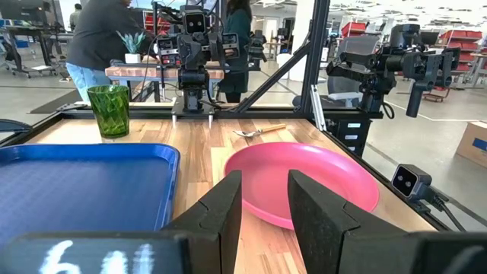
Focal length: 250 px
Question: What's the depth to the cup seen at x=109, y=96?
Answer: 56.5 cm

